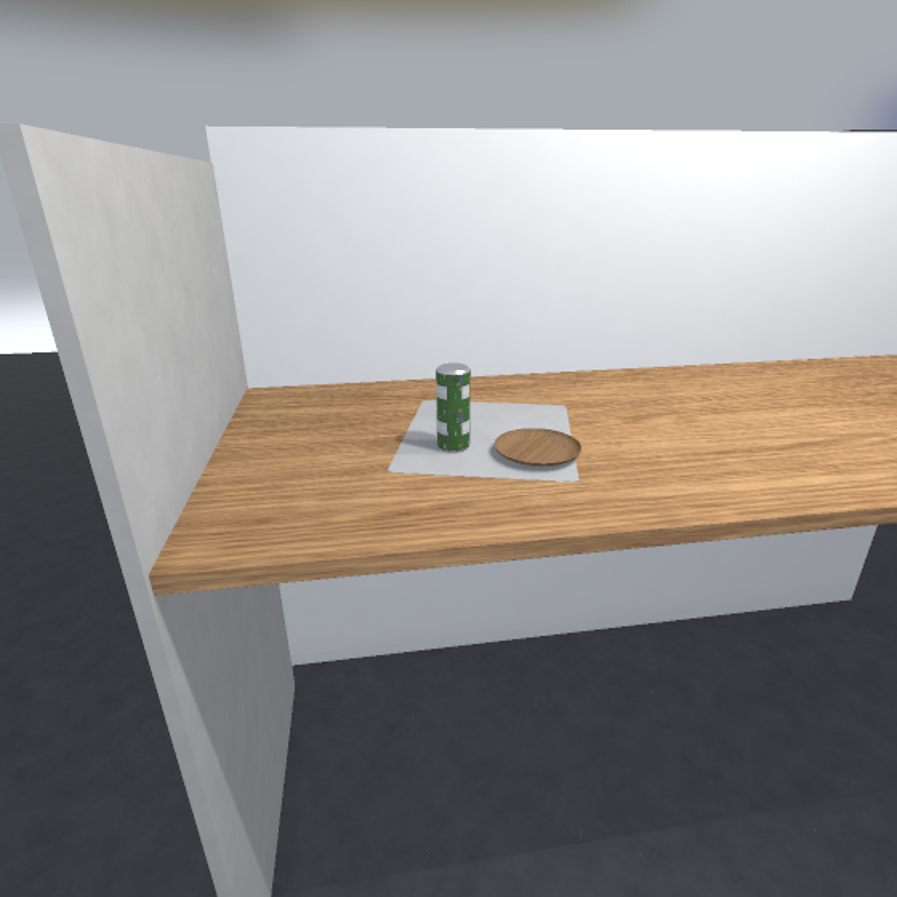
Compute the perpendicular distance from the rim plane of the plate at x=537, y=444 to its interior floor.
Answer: 1.3 centimeters
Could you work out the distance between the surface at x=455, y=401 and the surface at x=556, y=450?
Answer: 18.2 centimeters
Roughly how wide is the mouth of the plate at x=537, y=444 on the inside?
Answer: 13.3 centimeters
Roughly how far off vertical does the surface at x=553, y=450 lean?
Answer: 89 deg
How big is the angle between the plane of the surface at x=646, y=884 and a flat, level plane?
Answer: 0 deg
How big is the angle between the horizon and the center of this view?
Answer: 24 deg
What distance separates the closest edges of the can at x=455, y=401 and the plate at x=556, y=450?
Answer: 4.1 centimeters
